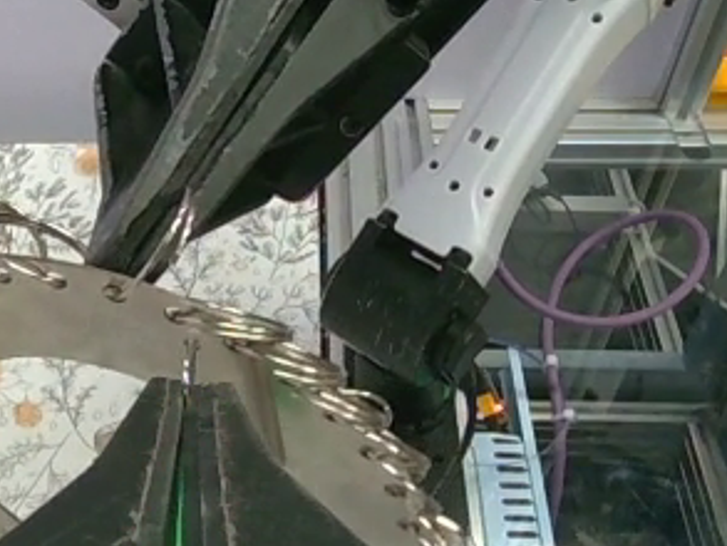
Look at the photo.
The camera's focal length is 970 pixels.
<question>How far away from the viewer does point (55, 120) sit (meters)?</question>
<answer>Its depth is about 0.861 m.</answer>
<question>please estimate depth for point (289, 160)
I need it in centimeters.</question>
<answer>About 23.1 cm.</answer>
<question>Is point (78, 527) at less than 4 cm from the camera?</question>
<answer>nope</answer>
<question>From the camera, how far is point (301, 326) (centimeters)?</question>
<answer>69.3 cm, roughly.</answer>
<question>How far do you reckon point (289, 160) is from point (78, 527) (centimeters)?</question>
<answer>Approximately 15.5 cm.</answer>
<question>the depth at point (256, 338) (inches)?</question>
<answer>Its depth is about 6.4 in.</answer>
